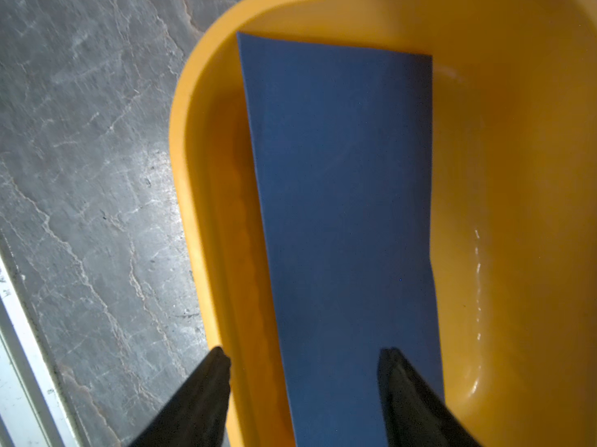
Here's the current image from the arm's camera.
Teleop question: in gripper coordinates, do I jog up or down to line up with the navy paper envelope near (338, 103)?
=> Go up.
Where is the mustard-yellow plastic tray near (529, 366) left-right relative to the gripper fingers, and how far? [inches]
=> My estimate is 5 in right.
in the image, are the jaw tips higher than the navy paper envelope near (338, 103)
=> No.
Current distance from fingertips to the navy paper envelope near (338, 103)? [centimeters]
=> It's 9 cm.
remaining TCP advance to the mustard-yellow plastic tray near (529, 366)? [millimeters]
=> Still 36 mm.
